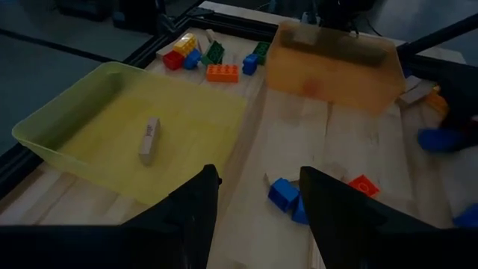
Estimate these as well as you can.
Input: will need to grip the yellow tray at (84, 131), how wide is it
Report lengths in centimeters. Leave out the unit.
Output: 26.1
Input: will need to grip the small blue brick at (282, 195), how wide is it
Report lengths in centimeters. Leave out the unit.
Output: 3.7
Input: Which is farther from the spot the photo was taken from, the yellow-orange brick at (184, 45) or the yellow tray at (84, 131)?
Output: yellow-orange brick
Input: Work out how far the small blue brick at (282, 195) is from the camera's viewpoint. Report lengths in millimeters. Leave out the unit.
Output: 304
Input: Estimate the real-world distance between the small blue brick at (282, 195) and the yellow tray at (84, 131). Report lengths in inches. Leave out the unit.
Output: 12.8
